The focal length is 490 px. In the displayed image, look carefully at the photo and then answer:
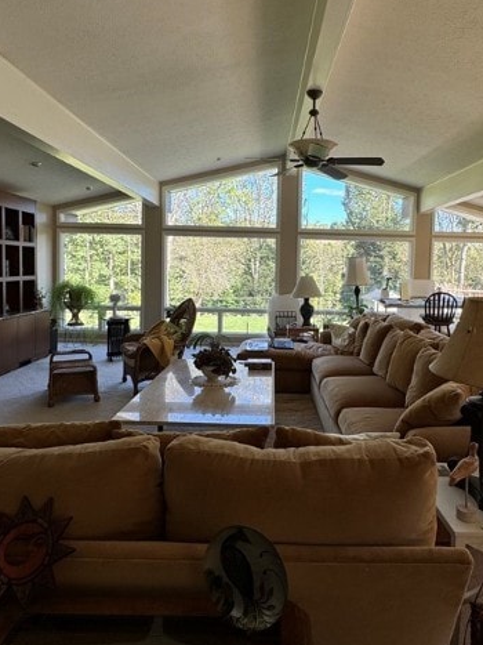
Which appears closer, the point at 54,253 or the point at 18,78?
the point at 18,78

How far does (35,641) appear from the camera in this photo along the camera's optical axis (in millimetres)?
1179

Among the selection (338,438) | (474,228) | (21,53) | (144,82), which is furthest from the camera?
(474,228)

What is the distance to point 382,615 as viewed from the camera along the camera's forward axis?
1378 millimetres

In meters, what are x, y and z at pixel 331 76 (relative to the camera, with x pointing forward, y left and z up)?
(4.25, -0.83, 2.25)

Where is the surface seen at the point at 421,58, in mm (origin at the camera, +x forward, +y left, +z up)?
(3531, -1392, 2035)

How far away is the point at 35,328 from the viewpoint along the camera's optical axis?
732 cm

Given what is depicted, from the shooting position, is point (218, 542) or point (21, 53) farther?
point (21, 53)

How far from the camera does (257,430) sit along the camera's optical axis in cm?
172

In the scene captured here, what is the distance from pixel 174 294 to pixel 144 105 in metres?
4.35

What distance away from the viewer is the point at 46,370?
6807mm

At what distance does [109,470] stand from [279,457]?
482 millimetres

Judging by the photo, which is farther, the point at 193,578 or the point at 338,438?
the point at 338,438

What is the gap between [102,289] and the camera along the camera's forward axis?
8.66m

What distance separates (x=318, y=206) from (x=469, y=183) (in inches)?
108

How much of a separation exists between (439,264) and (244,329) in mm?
3570

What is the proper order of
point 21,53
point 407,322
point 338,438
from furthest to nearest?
point 407,322 → point 21,53 → point 338,438

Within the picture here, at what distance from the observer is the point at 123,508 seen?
1.43 metres

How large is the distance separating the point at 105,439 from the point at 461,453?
1.78 metres

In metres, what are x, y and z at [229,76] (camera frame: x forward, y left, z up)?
(4.27, 0.10, 2.23)

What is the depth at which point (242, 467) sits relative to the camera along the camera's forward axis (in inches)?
55.6

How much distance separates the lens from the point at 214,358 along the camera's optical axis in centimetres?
390

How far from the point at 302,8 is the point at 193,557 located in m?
3.41
